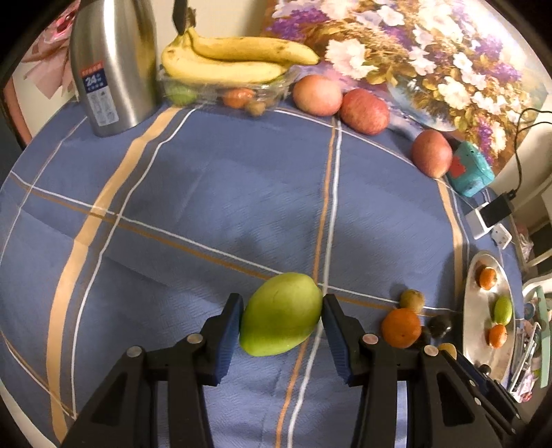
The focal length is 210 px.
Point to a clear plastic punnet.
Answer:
(220,90)

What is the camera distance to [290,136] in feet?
0.78

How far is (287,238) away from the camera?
7.26 inches

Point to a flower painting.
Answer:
(414, 52)

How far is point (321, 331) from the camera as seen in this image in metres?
0.16

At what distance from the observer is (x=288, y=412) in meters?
0.13

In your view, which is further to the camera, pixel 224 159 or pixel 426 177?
pixel 426 177

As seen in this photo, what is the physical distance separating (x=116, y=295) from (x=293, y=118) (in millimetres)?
294

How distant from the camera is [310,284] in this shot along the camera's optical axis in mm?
111

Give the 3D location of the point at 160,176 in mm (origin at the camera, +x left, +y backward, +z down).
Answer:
(122, -185, -67)

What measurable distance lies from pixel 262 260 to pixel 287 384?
103 mm

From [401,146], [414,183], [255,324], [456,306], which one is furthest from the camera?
[401,146]

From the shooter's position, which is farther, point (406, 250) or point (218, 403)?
point (406, 250)

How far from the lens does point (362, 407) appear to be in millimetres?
46

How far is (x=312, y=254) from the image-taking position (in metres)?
0.18

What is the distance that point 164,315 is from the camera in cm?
13.9

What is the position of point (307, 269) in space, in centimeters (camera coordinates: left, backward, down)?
(-2.4, -17.7, 2.3)

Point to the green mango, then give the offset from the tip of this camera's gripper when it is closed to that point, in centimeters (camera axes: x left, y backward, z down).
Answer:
[281,324], offset (-0.1, 3.1, 0.6)

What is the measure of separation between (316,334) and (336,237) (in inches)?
3.57

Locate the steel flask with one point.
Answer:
(110,65)

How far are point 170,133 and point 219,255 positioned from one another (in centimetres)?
17.4
